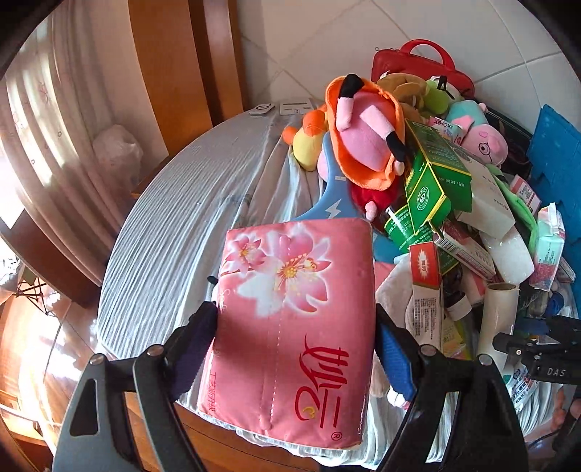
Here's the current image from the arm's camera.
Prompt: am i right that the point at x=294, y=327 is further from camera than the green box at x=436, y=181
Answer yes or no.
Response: no

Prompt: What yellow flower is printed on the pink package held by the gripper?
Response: The flower is pink and white, not yellow.

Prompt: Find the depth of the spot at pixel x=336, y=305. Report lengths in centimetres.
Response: 9.3 cm

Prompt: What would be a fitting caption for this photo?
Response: Gripper holding a pink floral package near a cluttered pile

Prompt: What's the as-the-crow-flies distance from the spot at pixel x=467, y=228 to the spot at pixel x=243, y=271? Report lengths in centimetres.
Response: 22.3 cm

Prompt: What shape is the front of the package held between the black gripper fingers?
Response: Roughly rectangular with rounded corners

